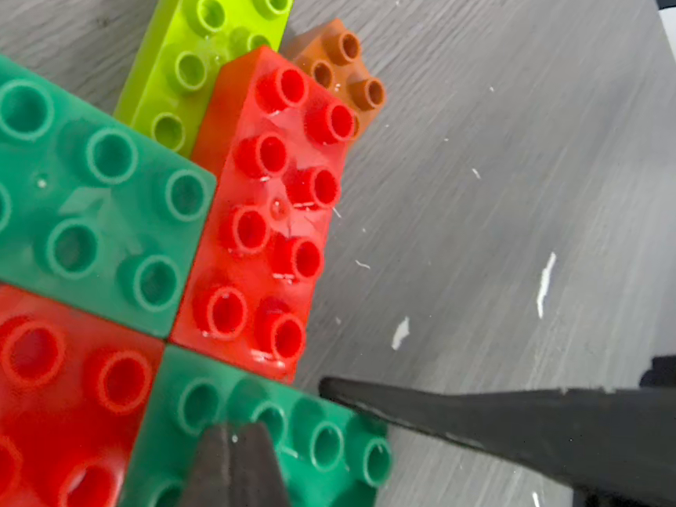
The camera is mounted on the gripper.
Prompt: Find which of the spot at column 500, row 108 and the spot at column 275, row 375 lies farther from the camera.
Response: The spot at column 500, row 108.

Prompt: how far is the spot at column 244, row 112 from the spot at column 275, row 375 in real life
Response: 0.052m.

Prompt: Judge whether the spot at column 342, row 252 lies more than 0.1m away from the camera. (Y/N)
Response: Y.

